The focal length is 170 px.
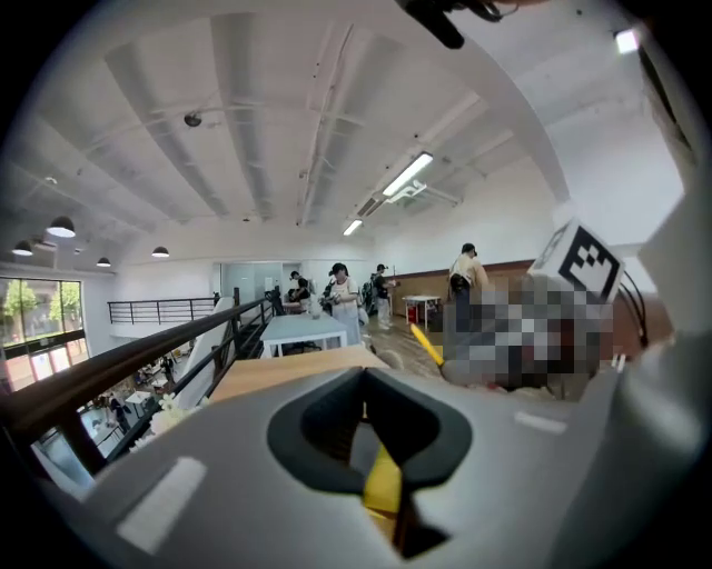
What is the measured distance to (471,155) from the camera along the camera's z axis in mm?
2107

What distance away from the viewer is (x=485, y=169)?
2335mm

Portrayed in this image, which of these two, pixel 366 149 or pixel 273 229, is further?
pixel 273 229

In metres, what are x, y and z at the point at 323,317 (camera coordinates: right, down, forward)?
(-0.505, 0.451, 2.215)

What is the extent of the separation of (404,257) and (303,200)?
10.440ft

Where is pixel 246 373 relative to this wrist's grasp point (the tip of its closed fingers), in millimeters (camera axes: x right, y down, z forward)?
(-573, 393, 569)

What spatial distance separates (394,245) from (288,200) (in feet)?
11.171

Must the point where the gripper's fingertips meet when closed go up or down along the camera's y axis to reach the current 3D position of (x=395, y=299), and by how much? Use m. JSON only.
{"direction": "down", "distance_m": 0.458}

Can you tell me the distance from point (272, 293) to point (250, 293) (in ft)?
13.383

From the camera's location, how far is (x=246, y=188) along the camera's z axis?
296.4cm

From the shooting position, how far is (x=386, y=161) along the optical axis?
268.7 centimetres

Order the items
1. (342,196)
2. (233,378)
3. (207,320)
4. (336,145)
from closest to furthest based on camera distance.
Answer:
(233,378)
(207,320)
(336,145)
(342,196)

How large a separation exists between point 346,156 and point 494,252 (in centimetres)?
319.5

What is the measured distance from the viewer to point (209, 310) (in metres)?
4.599

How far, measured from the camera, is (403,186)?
8.790 feet

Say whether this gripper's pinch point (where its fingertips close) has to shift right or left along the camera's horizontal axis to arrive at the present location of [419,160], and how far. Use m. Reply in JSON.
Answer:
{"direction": "right", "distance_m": 0.814}

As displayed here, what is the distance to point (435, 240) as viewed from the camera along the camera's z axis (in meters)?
3.776

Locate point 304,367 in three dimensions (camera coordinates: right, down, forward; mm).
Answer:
(-290, 431, 790)

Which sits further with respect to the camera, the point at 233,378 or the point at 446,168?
the point at 446,168

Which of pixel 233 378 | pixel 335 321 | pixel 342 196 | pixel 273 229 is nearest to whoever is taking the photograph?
pixel 233 378

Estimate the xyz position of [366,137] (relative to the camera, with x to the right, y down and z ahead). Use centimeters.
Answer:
(9.4, -230.2, 212.7)

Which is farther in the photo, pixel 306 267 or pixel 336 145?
pixel 306 267

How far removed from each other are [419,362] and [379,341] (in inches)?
43.73

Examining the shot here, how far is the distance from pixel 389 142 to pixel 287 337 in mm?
3096

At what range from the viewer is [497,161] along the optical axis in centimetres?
205.7

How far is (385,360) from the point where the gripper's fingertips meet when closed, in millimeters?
825

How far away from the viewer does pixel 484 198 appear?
8.354ft
